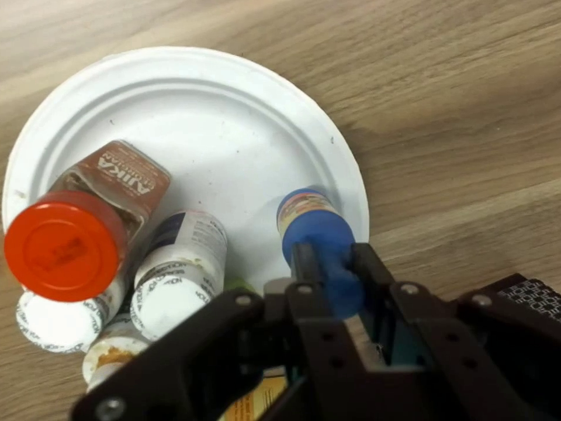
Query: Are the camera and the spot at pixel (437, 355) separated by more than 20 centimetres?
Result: no
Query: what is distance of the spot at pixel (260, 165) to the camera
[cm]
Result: I'd estimate 26.4 centimetres.
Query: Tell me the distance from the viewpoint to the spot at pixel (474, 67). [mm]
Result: That's 258 millimetres.
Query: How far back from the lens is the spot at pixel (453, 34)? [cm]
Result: About 25.1 centimetres from the camera.
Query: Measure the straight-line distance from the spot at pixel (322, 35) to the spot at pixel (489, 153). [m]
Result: It comes to 0.128 metres.
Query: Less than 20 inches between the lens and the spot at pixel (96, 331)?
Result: yes
